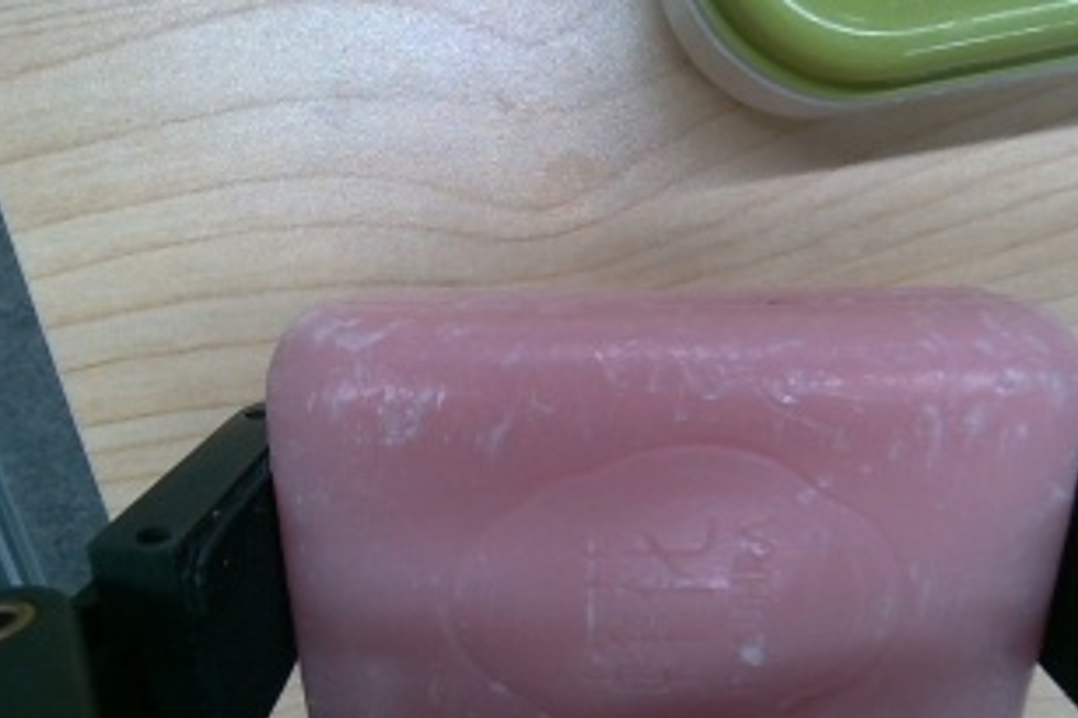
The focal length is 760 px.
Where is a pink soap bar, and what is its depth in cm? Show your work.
Position in the image: (677, 516)
Edge pixels: (286, 546), (1063, 539)
Span in the image = √((1063 - 286)² + (546 - 539)²) = 777 px
Physical span ≈ 7.7 cm
Depth = focal length · physical span / span in the image = 760 · 7.7 / 777 = 7.5 cm
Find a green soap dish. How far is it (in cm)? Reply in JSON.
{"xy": [810, 57], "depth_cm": 8.5}
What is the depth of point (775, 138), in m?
0.120
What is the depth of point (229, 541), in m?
0.071
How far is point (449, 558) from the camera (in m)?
0.073
